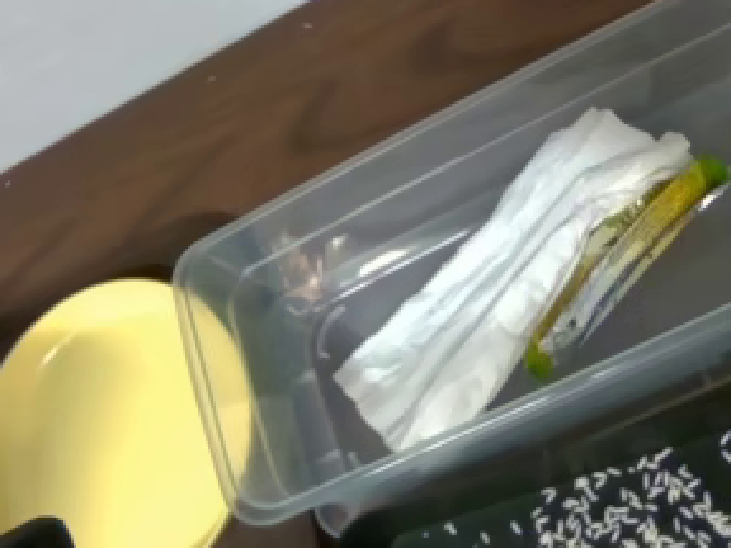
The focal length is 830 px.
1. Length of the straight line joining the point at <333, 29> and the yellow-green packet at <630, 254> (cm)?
25.2 cm
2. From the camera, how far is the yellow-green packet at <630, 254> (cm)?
37.6 cm
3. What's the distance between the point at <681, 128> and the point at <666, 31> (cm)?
7.2 cm
